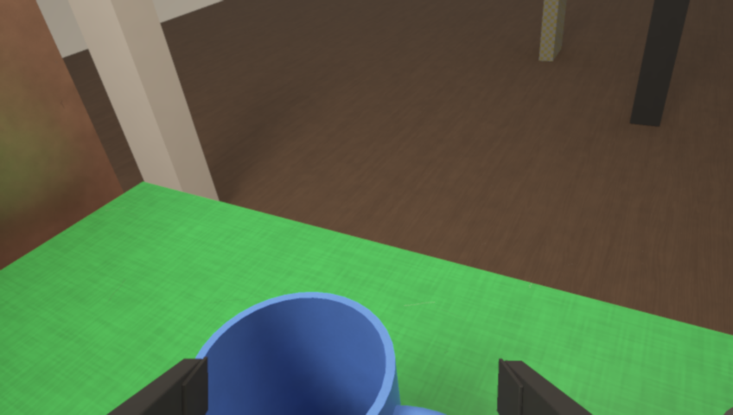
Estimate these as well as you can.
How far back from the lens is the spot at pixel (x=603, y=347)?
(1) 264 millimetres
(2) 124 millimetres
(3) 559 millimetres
1
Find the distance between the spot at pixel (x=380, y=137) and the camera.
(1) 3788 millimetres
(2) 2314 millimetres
2
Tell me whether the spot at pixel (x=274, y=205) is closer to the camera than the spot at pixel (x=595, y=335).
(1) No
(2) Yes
1
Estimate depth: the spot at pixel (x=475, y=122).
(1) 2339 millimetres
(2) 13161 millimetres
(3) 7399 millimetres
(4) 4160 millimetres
1
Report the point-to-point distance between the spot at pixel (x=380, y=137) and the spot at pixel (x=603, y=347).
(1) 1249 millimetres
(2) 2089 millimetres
2
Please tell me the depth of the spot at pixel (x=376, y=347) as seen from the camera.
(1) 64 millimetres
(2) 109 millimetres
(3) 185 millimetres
3
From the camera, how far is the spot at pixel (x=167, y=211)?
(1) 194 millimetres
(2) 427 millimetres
2
